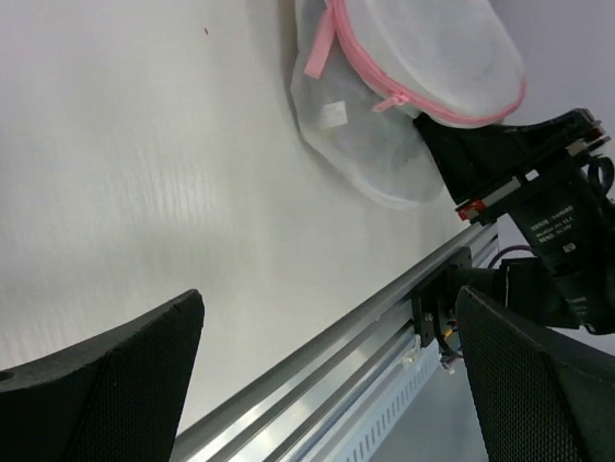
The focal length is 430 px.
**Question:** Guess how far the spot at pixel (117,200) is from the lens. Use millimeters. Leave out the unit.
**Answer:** 199

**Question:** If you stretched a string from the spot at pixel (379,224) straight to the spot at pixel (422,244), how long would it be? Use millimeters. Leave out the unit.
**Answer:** 112

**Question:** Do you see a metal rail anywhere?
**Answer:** Yes.

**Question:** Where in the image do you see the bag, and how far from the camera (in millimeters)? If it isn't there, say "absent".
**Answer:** (412,78), 260 mm

